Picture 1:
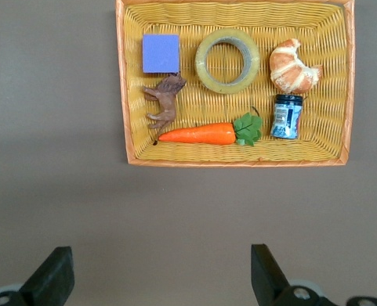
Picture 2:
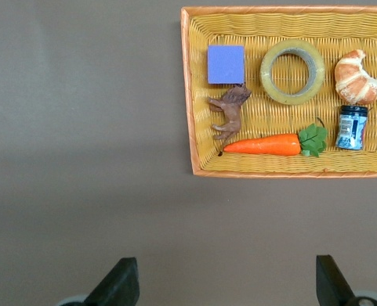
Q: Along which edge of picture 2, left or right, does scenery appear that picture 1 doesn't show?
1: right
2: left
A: 2
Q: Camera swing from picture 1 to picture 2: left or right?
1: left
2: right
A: 1
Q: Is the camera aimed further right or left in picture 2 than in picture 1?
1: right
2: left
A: 2
